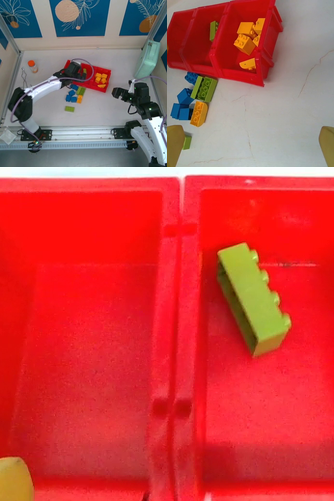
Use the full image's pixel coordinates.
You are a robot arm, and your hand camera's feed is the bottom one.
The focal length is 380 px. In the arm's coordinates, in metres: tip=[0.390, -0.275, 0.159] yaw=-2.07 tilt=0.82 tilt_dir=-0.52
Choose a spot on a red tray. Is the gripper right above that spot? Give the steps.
Red tray: pixel (176, 395)
Where the gripper would land: (215, 479)
Gap right in the picture ≈ -0.017 m
Gap up in the picture ≈ 0.034 m
Picture right, in the arm's axes = (cos(yaw), sin(yaw)) = (cos(-2.07), sin(-2.07)) = (-0.479, -0.878)
Picture up, in the arm's axes = (-sin(yaw), cos(yaw)) = (0.878, -0.479)
Move = gap right × picture right + gap up × picture up = -0.017 × (-0.479, -0.878) + 0.034 × (0.878, -0.479) = (0.038, -0.001) m
Target = tip + move = (0.390, -0.275) + (0.038, -0.001) = (0.428, -0.276) m
Length of the move = √(0.038² + (-0.001)²) = 0.038 m
Lined up (within 0.02 m)? 0.038 ≥ 0.02, so no
